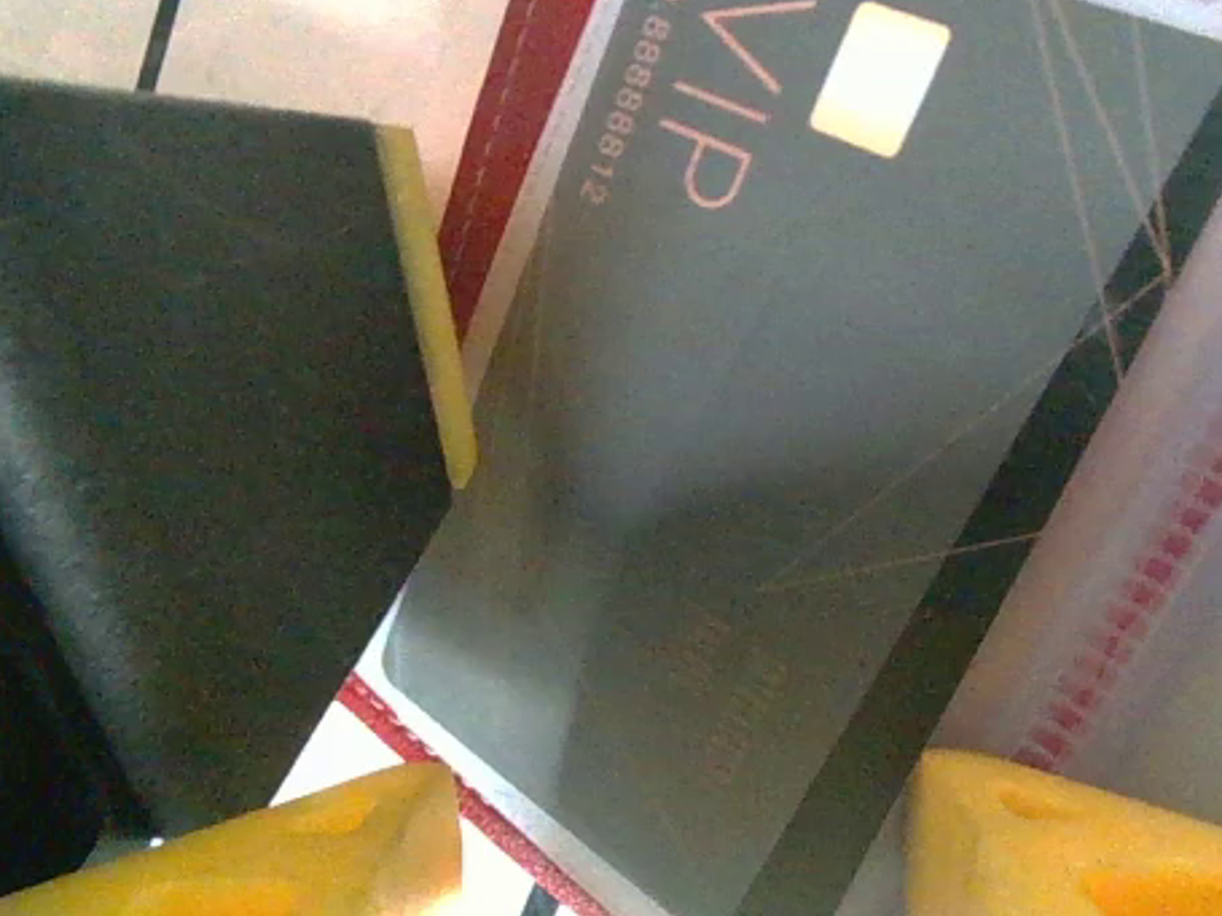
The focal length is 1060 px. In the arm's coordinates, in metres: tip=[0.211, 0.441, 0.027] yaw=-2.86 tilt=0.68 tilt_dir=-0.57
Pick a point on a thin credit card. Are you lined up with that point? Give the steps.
Thin credit card: at (884, 194)
Going straight down, the gripper lands at: (731, 779)
Offset right in the image ≈ 0.018 m
Offset up in the image ≈ 0.053 m
Image right, in the arm's axes = (cos(yaw), sin(yaw)) = (cos(-2.86), sin(-2.86)) = (-0.961, -0.278)
Image up, in the arm's axes = (-sin(yaw), cos(yaw)) = (0.278, -0.961)
Move = offset right × image right + offset up × image up = 0.018 × (-0.961, -0.278) + 0.053 × (0.278, -0.961) = (-0.003, -0.056) m
Target = tip + move = (0.211, 0.441) + (-0.003, -0.056) = (0.208, 0.385) m
Distance to move = √((-0.003)² + (-0.056)²) = 0.056 m
Lined up (within 0.02 m)? 0.056 ≥ 0.02, so no
